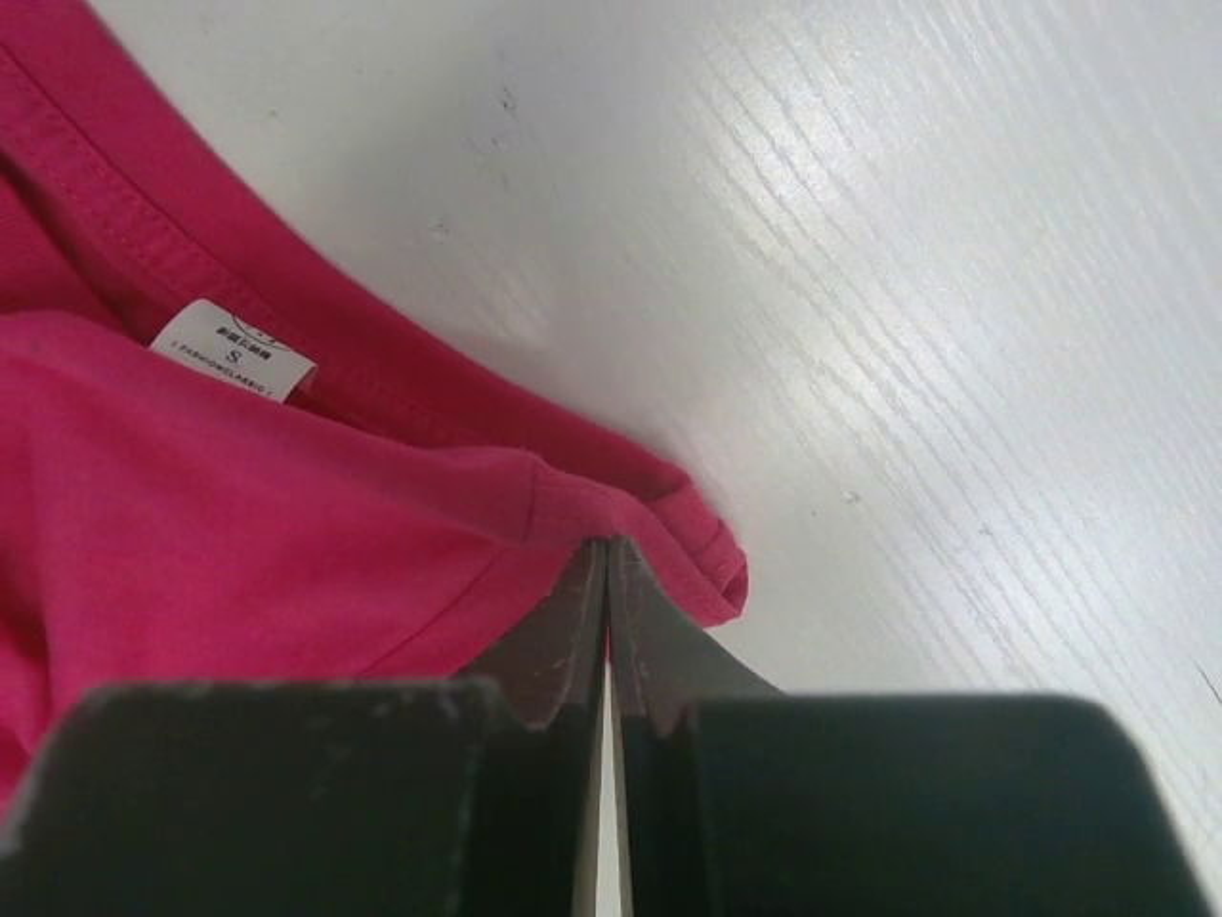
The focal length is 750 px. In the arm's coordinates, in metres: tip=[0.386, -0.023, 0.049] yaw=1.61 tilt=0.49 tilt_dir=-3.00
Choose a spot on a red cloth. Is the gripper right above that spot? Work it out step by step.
Red cloth: pixel (367, 526)
Spot straight below the gripper: (609, 534)
Offset right in the image ≈ -0.053 m
Offset up in the image ≈ 0.000 m
Image right, in the arm's axes = (cos(yaw), sin(yaw)) = (cos(1.61), sin(1.61)) = (-0.039, 0.999)
Image up, in the arm's axes = (-sin(yaw), cos(yaw)) = (-0.999, -0.039)
Move = offset right × image right + offset up × image up = -0.053 × (-0.039, 0.999) + 0.000 × (-0.999, -0.039) = (0.002, -0.053) m
New position = tip + move = (0.386, -0.023) + (0.002, -0.053) = (0.388, -0.076) m
Distance to move = √(0.002² + (-0.053)²) = 0.053 m
Lined up (within 0.02 m)? 0.053 ≥ 0.02, so no
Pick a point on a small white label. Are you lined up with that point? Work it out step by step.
Small white label: pixel (201, 339)
Spot straight below the gripper: (609, 534)
Offset right in the image ≈ -0.082 m
Offset up in the image ≈ 0.041 m
Image right, in the arm's axes = (cos(yaw), sin(yaw)) = (cos(1.61), sin(1.61)) = (-0.039, 0.999)
Image up, in the arm's axes = (-sin(yaw), cos(yaw)) = (-0.999, -0.039)
Move = offset right × image right + offset up × image up = -0.082 × (-0.039, 0.999) + 0.041 × (-0.999, -0.039) = (-0.038, -0.084) m
New position = tip + move = (0.386, -0.023) + (-0.038, -0.084) = (0.348, -0.107) m
Distance to move = √((-0.038)² + (-0.084)²) = 0.092 m
Lined up (within 0.02 m)? 0.092 ≥ 0.02, so no
